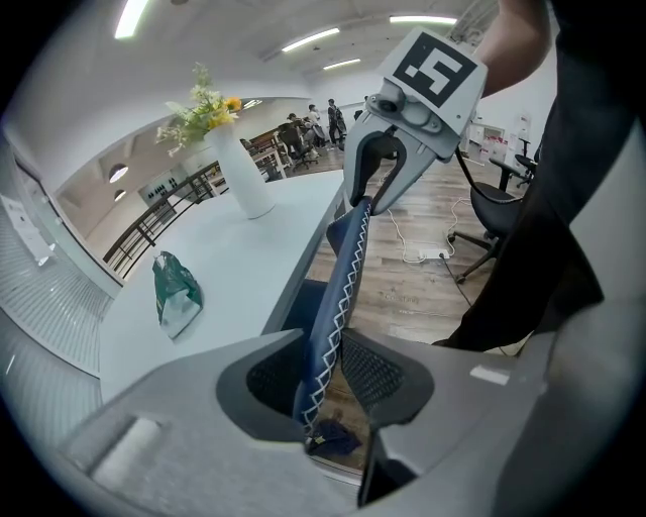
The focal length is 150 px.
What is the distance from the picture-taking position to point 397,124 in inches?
4.72

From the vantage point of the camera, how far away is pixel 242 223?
38.7 cm

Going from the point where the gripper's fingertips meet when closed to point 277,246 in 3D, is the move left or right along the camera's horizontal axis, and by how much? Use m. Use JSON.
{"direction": "left", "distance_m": 0.092}

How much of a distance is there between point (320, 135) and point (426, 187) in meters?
4.573

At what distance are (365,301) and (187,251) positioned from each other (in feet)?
3.165

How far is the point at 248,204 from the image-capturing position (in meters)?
0.358

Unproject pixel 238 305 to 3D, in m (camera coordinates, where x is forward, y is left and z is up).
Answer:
(0.205, 0.125, -0.074)

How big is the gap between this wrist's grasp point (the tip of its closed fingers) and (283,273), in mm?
140

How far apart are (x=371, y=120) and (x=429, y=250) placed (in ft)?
3.974

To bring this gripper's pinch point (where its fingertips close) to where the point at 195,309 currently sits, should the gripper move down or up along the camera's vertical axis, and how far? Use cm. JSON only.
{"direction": "down", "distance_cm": 3.7}

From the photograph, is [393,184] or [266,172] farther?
[266,172]

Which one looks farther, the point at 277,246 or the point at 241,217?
the point at 241,217

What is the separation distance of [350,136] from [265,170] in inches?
167.43

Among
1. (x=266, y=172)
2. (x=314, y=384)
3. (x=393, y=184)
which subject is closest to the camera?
(x=314, y=384)

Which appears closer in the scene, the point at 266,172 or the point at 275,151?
the point at 275,151

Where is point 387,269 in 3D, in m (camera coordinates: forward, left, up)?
(1.077, -0.481, -0.095)

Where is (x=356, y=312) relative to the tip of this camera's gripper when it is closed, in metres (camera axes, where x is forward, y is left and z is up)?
(0.816, -0.212, -0.307)

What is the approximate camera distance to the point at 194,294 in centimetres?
21.2

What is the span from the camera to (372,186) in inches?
79.18

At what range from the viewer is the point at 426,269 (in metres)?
0.975

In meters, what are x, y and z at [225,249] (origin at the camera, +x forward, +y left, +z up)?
(0.319, 0.225, 0.015)

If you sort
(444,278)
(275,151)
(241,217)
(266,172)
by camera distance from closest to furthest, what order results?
(241,217) < (444,278) < (275,151) < (266,172)

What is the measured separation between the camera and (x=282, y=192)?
47.3cm

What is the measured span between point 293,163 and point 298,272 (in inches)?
179.88

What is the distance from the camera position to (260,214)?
38.3cm

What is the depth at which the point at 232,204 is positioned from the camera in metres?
0.542

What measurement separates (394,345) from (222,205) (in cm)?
74.9
